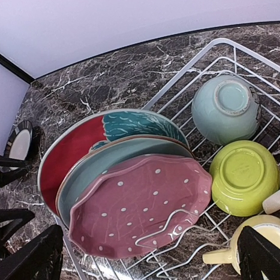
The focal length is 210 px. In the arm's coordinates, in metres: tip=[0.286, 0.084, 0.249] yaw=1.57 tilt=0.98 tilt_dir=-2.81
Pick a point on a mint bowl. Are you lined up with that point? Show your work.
Mint bowl: at (225, 109)
Spot straight below the gripper: (218, 230)
Error right in the image ≈ 0.040 m
Error up in the image ≈ 0.156 m
Image right, in the arm's axes = (cos(yaw), sin(yaw)) = (cos(1.57), sin(1.57)) = (0.001, 1.000)
Image up, in the arm's axes = (-sin(yaw), cos(yaw)) = (-1.000, 0.001)
Move = error right × image right + error up × image up = 0.040 × (0.001, 1.000) + 0.156 × (-1.000, 0.001) = (-0.156, 0.040) m
Goal = tip + move = (0.286, 0.084) + (-0.156, 0.040) = (0.130, 0.124) m
Distance to move = √((-0.156)² + 0.040²) = 0.161 m
Lined up (within 0.02 m)? 0.161 ≥ 0.02, so no
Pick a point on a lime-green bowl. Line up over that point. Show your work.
Lime-green bowl: at (245, 177)
Spot straight below the gripper: (218, 230)
Error right in the image ≈ 0.051 m
Error up in the image ≈ 0.064 m
Image right, in the arm's axes = (cos(yaw), sin(yaw)) = (cos(1.57), sin(1.57)) = (0.001, 1.000)
Image up, in the arm's axes = (-sin(yaw), cos(yaw)) = (-1.000, 0.001)
Move = error right × image right + error up × image up = 0.051 × (0.001, 1.000) + 0.064 × (-1.000, 0.001) = (-0.064, 0.051) m
Goal = tip + move = (0.286, 0.084) + (-0.064, 0.051) = (0.222, 0.135) m
Distance to move = √((-0.064)² + 0.051²) = 0.082 m
Lined up before the move (within 0.02 m)? 0.082 ≥ 0.02, so no
